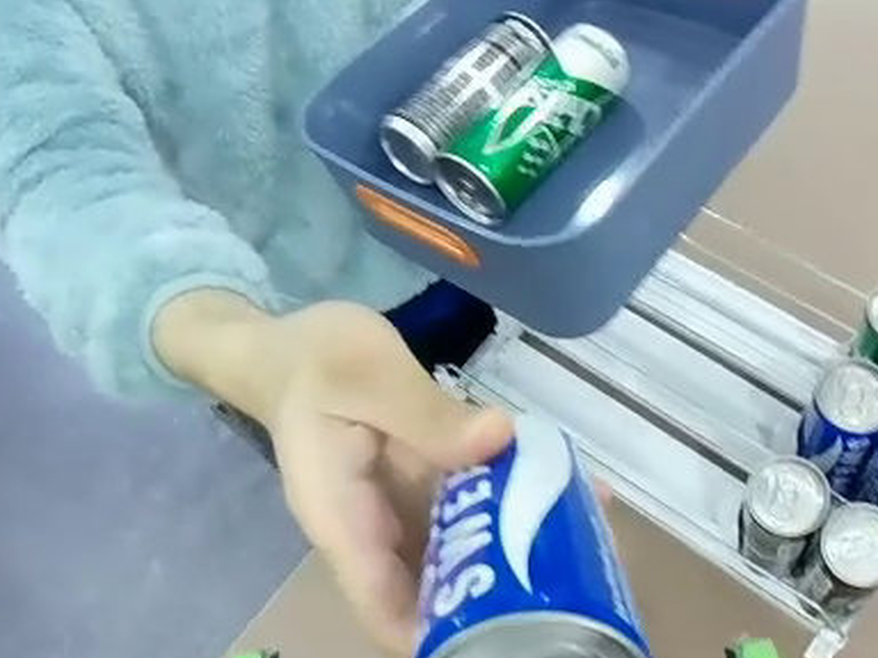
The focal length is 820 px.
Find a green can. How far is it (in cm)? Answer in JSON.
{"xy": [506, 154], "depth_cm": 42.8}
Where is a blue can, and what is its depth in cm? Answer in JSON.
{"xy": [840, 432], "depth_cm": 48.2}
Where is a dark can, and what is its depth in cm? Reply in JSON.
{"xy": [490, 67], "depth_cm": 44.6}
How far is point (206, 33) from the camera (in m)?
0.454
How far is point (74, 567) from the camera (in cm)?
171.7
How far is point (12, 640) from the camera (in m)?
1.660
